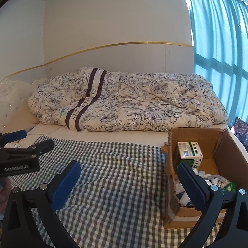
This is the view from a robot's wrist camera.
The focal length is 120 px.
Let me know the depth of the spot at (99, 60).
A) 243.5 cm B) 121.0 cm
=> B) 121.0 cm
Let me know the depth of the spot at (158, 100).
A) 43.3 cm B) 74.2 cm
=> B) 74.2 cm
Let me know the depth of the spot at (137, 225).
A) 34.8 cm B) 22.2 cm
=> B) 22.2 cm
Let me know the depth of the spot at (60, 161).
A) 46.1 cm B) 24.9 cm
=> A) 46.1 cm
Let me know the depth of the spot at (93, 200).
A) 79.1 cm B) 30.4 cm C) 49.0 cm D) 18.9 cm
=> B) 30.4 cm
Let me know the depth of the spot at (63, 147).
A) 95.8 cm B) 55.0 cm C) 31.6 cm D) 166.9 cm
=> B) 55.0 cm
